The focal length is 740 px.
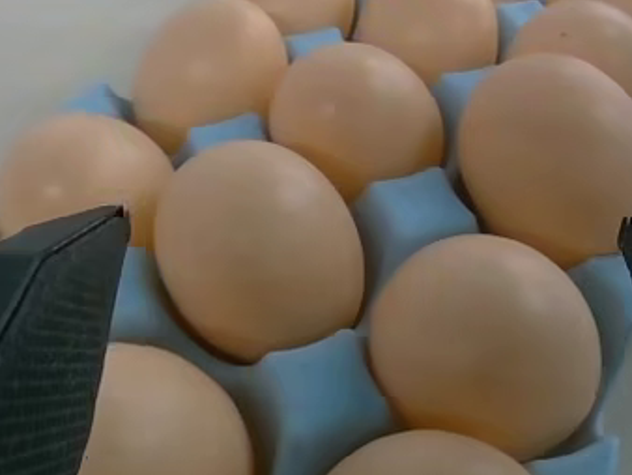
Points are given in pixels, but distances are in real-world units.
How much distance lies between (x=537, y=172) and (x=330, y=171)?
4.6 cm

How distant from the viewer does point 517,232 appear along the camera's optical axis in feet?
0.510

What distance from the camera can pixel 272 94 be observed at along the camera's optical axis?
18.8 cm

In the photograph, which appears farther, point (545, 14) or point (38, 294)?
point (545, 14)

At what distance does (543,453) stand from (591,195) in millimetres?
53

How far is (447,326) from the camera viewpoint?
4.88 inches

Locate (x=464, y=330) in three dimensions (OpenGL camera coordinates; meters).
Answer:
(0.024, -0.015, -0.123)

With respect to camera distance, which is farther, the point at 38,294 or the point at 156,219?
the point at 156,219

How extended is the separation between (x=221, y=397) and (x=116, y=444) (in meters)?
0.023

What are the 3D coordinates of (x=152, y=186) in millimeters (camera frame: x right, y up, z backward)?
(-36, 12, -164)

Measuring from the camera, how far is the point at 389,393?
13.2cm

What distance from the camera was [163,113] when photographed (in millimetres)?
189

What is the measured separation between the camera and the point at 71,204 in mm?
157

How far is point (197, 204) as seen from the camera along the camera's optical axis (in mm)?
144

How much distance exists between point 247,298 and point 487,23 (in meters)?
0.119

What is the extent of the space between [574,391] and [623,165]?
5.2 cm

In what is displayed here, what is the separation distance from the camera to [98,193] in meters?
0.158

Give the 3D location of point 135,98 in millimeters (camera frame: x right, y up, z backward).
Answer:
(-48, 37, -196)

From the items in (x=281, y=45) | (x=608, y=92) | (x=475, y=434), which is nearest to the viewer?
(x=475, y=434)

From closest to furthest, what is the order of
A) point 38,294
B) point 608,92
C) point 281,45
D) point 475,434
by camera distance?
1. point 38,294
2. point 475,434
3. point 608,92
4. point 281,45

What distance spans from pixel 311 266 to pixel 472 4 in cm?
11.1

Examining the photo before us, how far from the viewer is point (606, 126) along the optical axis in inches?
5.98

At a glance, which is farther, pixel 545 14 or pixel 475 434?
pixel 545 14
